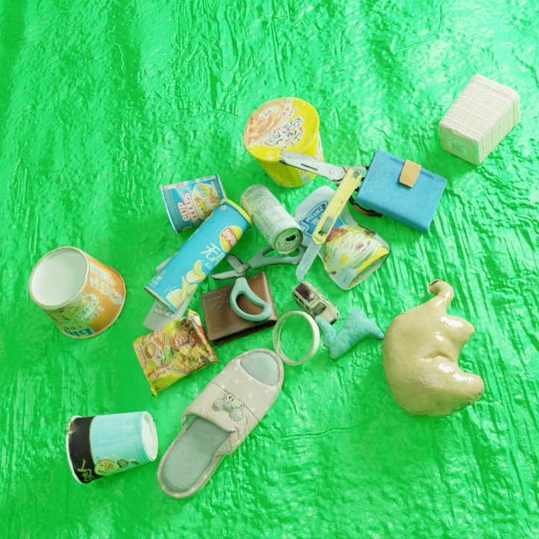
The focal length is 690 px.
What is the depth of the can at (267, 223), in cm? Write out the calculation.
Edge pixels: (248, 187), (296, 250)
Physical size ≈ 13.7 cm
Size in pixels = √((296 − 248)² + (250 − 187)²) = 79 px
Distance = focal length × physical size / size in pixels = 690 × 13.7 / 79 = 119.7 cm
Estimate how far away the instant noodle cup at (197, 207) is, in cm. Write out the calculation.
Edge pixels: (166, 211), (225, 192)
Physical size ≈ 11.3 cm
Size in pixels = √((225 − 166)² + (211 − 192)²) = 62 px
Distance = focal length × physical size / size in pixels = 690 × 11.3 / 62 = 125.8 cm
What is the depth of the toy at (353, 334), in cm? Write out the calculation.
Edge pixels: (322, 342), (374, 320)
Physical size ≈ 9.0 cm
Size in pixels = √((374 − 322)² + (342 − 320)²) = 56 px
Distance = focal length × physical size / size in pixels = 690 × 9.0 / 56 = 110.9 cm
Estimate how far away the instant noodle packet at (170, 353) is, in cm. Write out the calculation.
Edge pixels: (141, 367), (205, 333)
Physical size ≈ 12.2 cm
Size in pixels = √((205 − 141)² + (367 − 333)²) = 72 px
Distance = focal length × physical size / size in pixels = 690 × 12.2 / 72 = 116.9 cm
